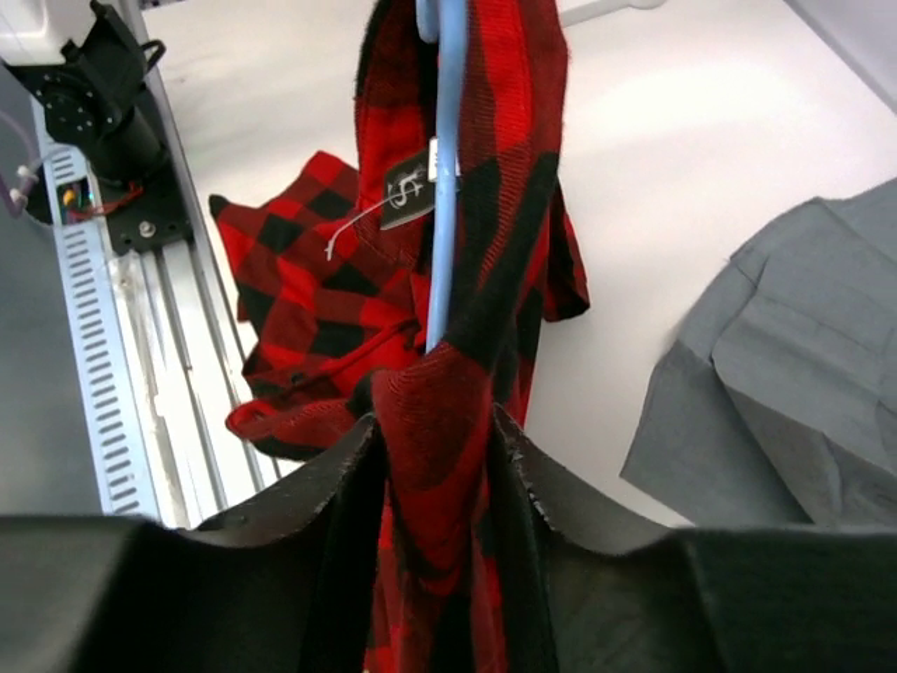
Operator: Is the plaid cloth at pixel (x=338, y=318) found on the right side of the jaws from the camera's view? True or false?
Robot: False
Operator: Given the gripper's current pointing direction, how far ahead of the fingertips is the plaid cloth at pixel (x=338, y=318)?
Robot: About 210 mm
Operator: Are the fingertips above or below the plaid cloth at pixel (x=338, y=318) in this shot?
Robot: Below
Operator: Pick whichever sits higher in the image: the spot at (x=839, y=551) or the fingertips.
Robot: The fingertips
